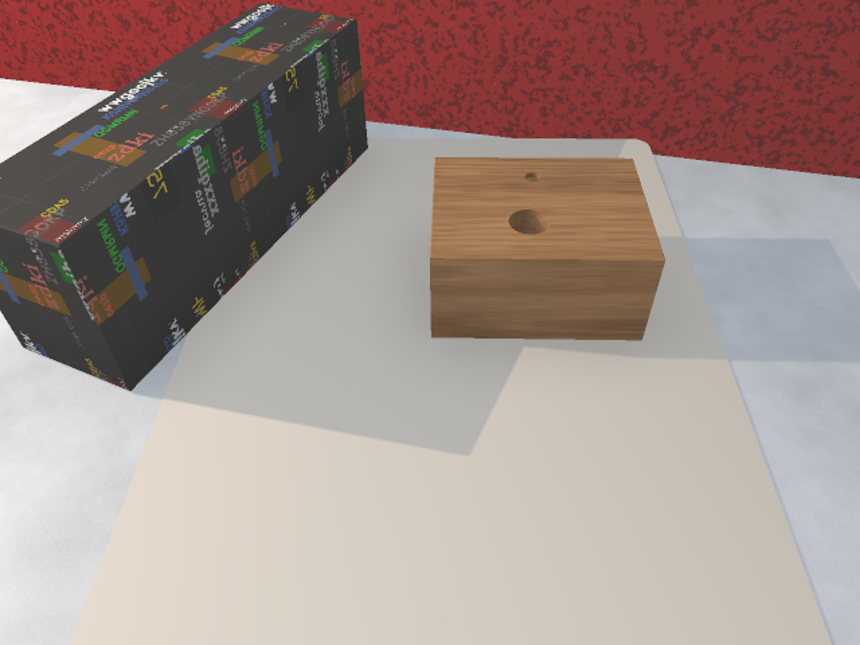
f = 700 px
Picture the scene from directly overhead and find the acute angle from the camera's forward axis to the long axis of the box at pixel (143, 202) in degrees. 25°
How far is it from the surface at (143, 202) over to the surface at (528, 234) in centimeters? 17.9 cm
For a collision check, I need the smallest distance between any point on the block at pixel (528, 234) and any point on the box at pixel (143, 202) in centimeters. 8.5 cm
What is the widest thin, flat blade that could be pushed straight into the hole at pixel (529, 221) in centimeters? 2.0 cm
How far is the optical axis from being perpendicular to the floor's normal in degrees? 45°
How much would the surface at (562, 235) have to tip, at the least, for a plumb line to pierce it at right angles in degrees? 0°
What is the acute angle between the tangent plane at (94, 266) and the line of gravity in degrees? 0°
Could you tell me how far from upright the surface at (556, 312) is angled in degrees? 0°
